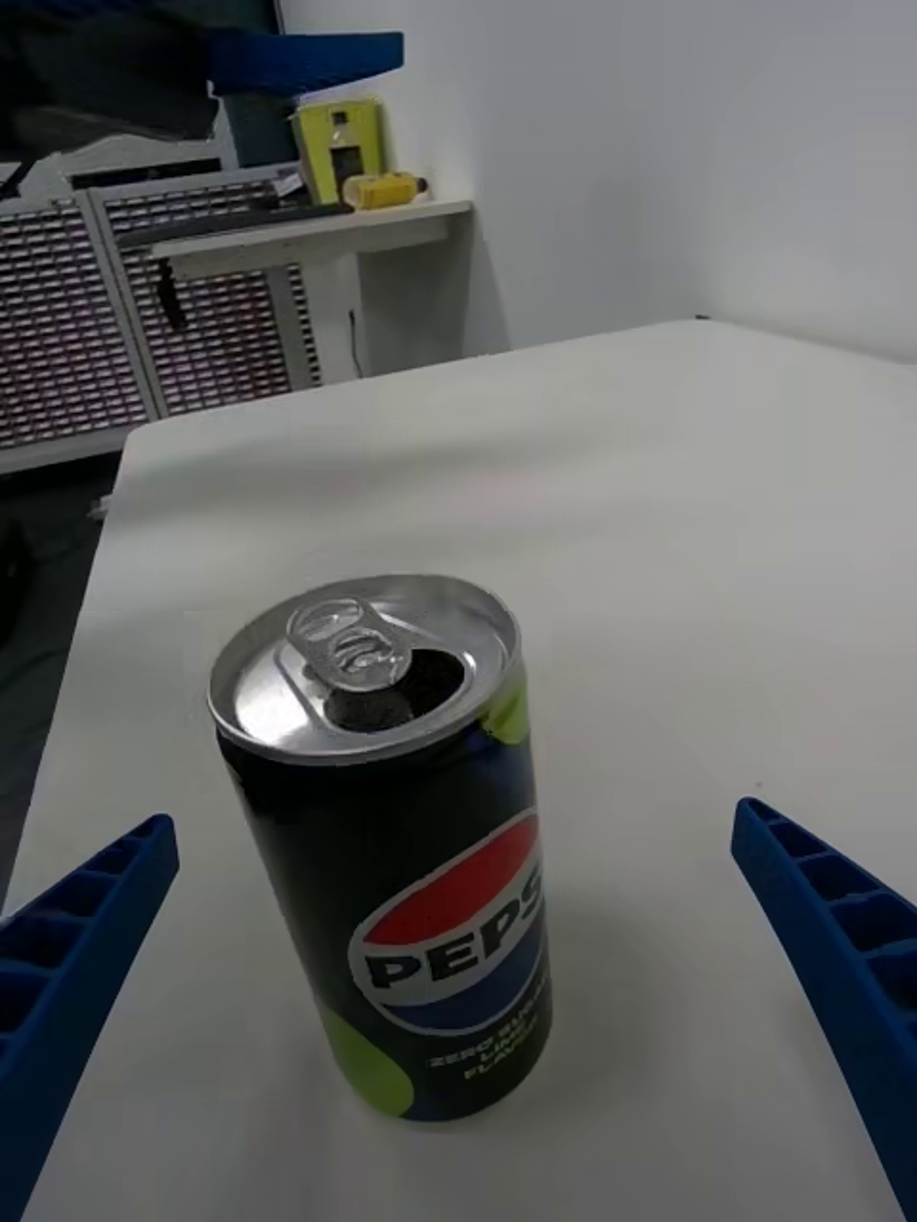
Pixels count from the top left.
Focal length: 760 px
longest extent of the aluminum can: 11.2 cm.
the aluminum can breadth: 4.9 cm.
